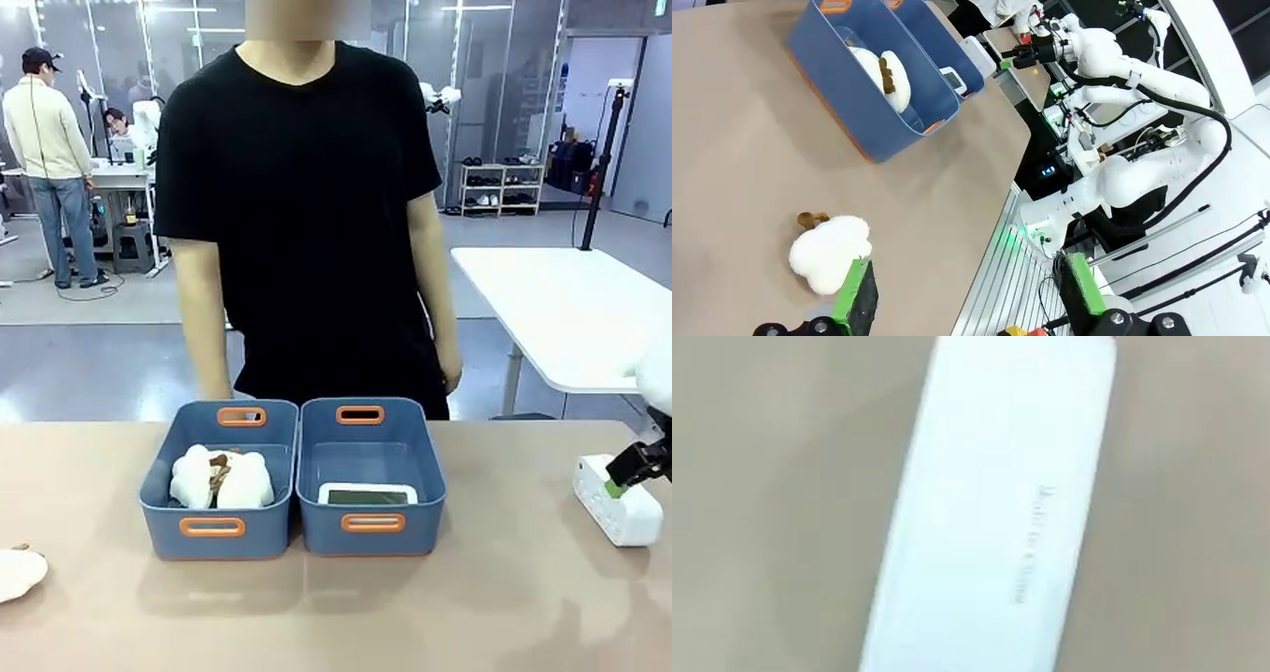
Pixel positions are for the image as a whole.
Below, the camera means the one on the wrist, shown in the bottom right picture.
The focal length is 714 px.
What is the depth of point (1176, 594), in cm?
25.1
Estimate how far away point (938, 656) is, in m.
0.175
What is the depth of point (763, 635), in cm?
25.1
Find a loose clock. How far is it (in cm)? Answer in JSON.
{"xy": [984, 550], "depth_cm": 17.6}
